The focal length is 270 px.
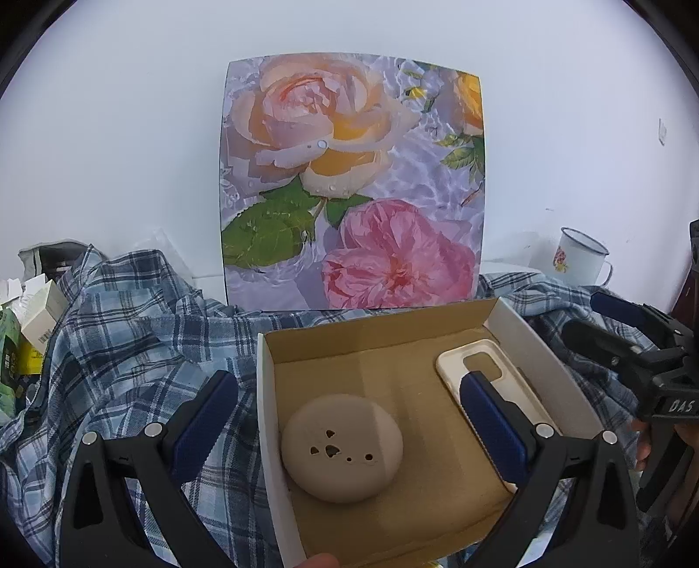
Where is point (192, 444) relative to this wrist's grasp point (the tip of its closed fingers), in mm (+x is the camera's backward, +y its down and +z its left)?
(66, 12, 49)

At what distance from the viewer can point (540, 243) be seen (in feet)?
1.44

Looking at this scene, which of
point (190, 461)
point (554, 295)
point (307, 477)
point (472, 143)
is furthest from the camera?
point (554, 295)

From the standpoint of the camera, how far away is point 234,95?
8.27 inches

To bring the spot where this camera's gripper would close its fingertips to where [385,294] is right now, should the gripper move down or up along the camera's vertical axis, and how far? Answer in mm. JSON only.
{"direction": "up", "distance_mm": 35}

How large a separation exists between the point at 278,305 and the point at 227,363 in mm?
98

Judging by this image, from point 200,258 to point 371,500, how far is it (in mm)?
365

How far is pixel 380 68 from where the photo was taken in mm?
214

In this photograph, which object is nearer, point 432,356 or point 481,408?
point 481,408

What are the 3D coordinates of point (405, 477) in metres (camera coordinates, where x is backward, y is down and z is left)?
(-0.150, 0.124, -0.038)

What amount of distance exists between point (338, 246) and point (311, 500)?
0.23 metres

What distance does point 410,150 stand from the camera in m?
0.25

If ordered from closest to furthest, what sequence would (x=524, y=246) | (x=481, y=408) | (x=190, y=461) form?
(x=190, y=461)
(x=481, y=408)
(x=524, y=246)

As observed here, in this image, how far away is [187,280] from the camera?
0.32 metres

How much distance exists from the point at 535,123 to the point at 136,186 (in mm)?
626

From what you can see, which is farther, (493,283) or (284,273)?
(493,283)

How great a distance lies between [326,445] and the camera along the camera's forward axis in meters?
0.15

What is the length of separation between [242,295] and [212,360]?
97 millimetres

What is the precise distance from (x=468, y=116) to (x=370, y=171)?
5.64 inches

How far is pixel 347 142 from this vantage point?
0.792 feet

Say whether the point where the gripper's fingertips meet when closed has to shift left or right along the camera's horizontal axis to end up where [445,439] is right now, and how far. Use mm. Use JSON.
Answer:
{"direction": "right", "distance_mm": 73}

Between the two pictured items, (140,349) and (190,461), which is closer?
(190,461)

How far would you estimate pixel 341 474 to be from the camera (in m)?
0.14

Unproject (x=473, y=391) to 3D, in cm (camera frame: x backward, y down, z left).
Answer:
(-9.5, 3.9, -5.0)

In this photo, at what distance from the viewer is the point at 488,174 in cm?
34.9

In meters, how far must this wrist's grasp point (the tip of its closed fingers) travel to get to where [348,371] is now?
0.10

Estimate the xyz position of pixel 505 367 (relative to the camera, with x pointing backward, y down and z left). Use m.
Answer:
(-0.225, 0.071, -0.154)
